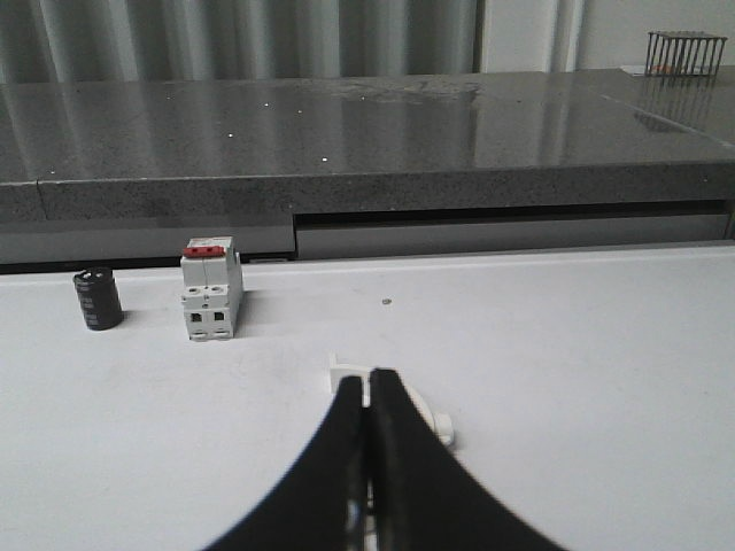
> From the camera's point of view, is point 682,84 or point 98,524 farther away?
point 682,84
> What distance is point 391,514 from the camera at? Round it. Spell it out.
seven centimetres
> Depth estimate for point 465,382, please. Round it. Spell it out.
forty-one centimetres
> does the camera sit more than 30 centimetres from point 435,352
yes
